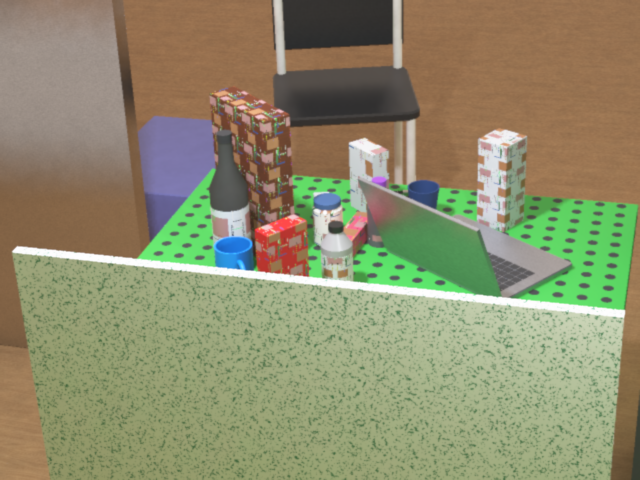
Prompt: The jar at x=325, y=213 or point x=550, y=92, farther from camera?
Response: In this photo, of the jar at x=325, y=213 and point x=550, y=92, the more distant one is point x=550, y=92.

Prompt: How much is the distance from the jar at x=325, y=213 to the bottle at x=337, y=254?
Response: Measured in 3D, the distance from the jar at x=325, y=213 to the bottle at x=337, y=254 is 0.20 m.

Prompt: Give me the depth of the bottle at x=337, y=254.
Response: From the lens, the bottle at x=337, y=254 is about 2.44 m away.

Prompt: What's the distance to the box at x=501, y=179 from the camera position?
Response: The distance from the camera to the box at x=501, y=179 is 2.65 m.

